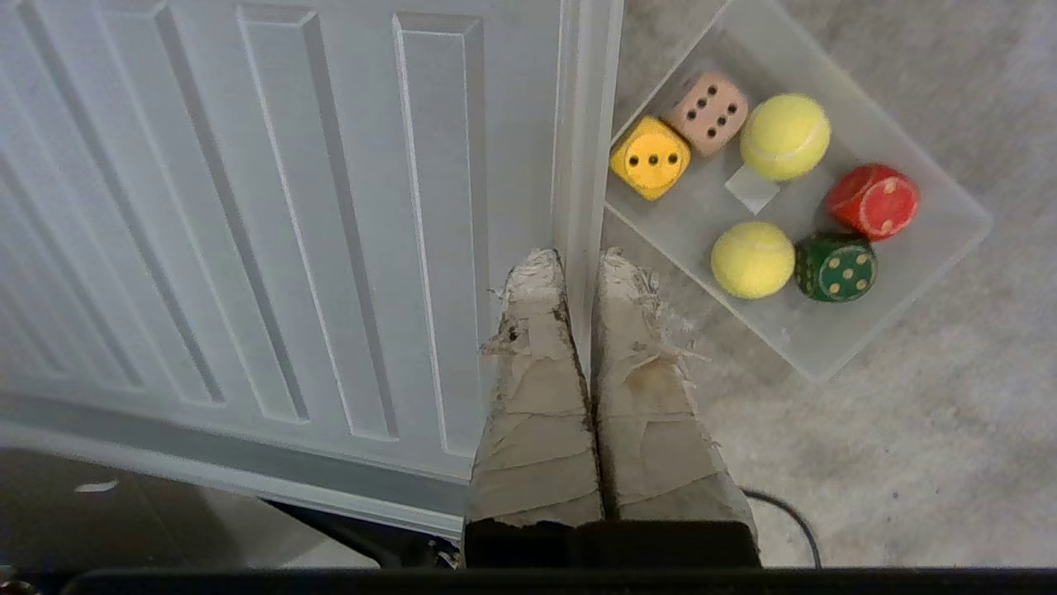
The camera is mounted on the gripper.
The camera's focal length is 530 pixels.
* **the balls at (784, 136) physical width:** 6.1 centimeters
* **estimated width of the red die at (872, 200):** 6.1 centimeters
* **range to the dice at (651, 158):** 40.9 centimeters
